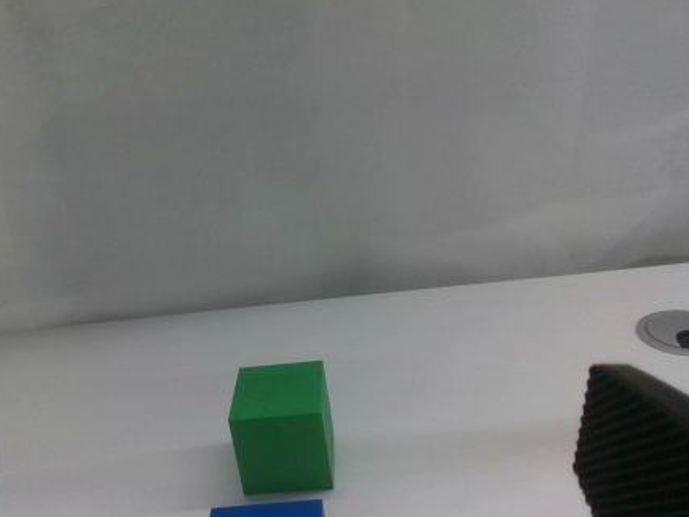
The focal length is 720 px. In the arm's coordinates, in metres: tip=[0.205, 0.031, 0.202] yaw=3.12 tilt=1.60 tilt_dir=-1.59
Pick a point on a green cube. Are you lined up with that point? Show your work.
Green cube: pixel (283, 425)
Spot straight below the gripper: below the picture
Error right in the picture ≈ -0.015 m
Error up in the picture ≈ 0.221 m
Picture right, in the arm's axes = (cos(yaw), sin(yaw)) = (cos(3.12), sin(3.12)) = (-1.000, 0.022)
Picture up, in the arm's axes = (-sin(yaw), cos(yaw)) = (-0.022, -1.000)
Move = error right × picture right + error up × picture up = -0.015 × (-1.000, 0.022) + 0.221 × (-0.022, -1.000) = (0.010, -0.221) m
Target = tip + move = (0.205, 0.031) + (0.010, -0.221) = (0.215, -0.190) m
Length of the move = √(0.010² + (-0.221)²) = 0.221 m
Lined up (within 0.02 m)? 0.221 ≥ 0.02, so no
